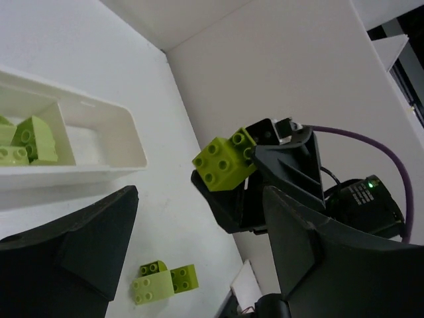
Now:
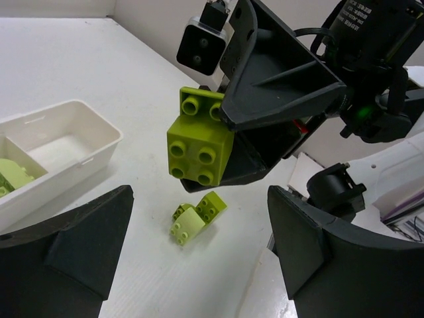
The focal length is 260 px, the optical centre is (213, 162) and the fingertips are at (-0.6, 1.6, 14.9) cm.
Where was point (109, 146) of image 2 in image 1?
[132, 169]
